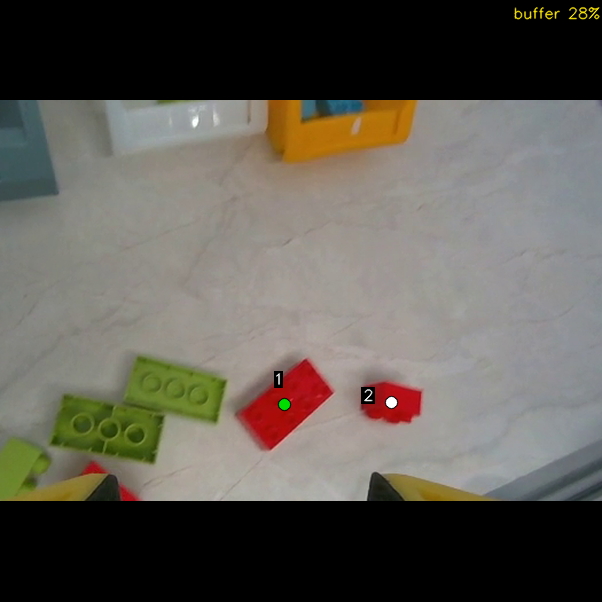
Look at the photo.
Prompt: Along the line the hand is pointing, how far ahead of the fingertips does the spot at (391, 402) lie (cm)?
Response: 19.3 cm

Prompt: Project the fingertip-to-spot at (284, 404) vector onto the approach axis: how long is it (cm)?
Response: 18.6 cm

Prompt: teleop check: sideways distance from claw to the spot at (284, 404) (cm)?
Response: 3.0 cm right

